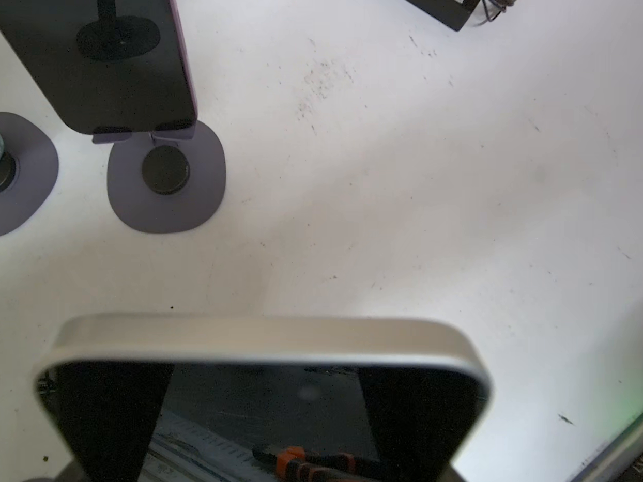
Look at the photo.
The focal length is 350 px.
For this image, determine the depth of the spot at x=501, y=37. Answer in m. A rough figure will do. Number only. 0.31
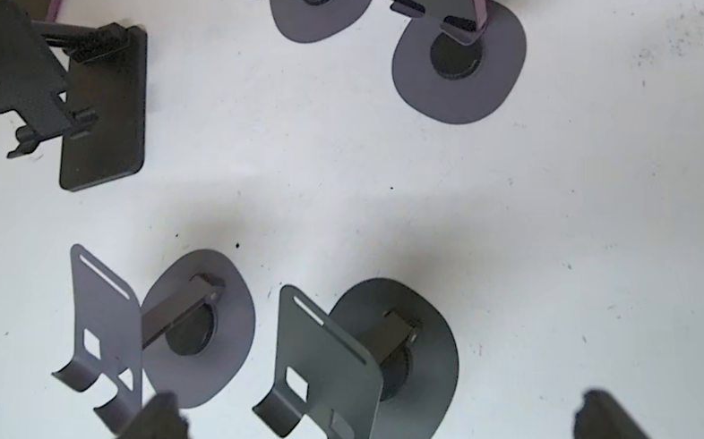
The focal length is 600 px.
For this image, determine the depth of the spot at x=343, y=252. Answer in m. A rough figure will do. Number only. 0.38
